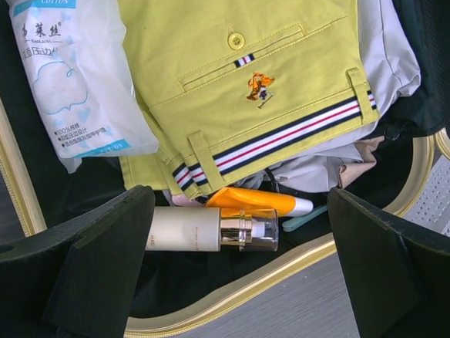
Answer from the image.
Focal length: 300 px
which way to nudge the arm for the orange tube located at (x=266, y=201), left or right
right
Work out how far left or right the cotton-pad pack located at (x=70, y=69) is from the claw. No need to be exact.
left: 0.12 m
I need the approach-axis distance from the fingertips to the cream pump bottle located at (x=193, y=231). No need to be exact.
0.04 m
